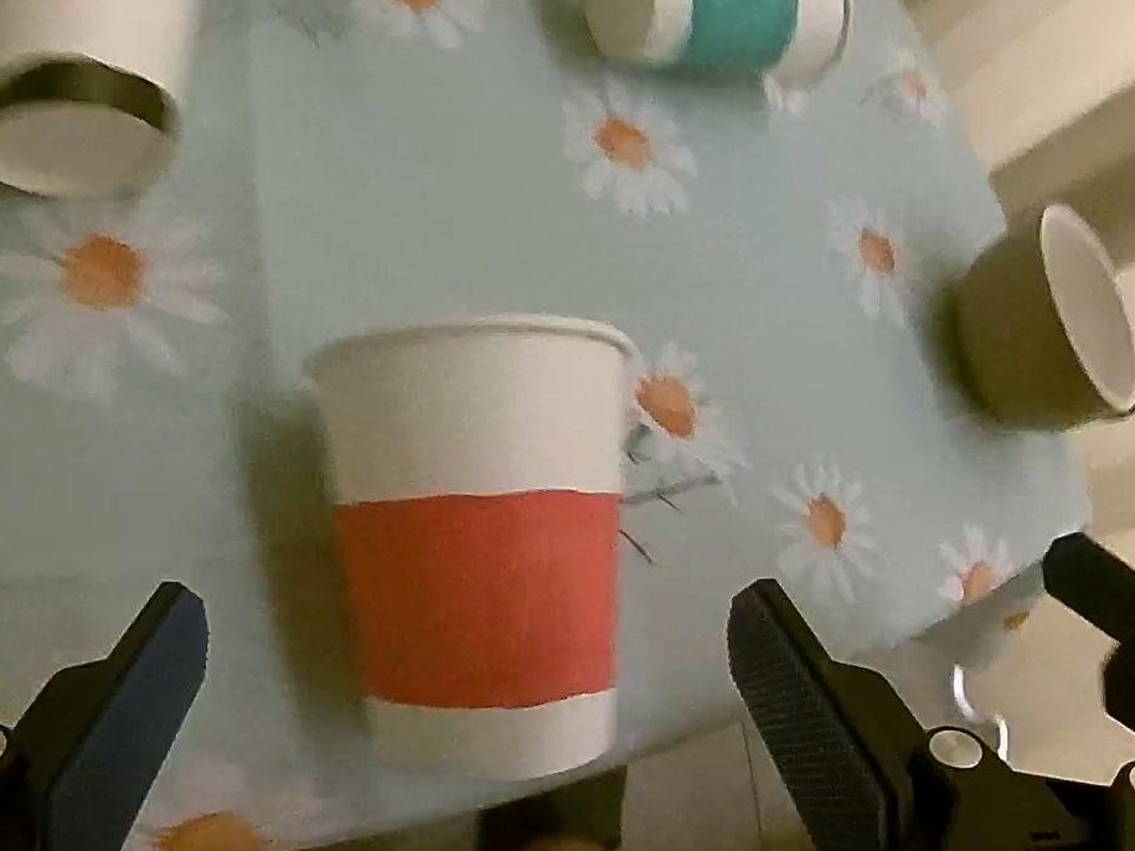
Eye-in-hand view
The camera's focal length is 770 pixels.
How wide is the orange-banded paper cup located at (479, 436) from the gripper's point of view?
Roughly 5.7 cm
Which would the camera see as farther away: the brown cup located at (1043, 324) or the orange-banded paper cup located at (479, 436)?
The brown cup
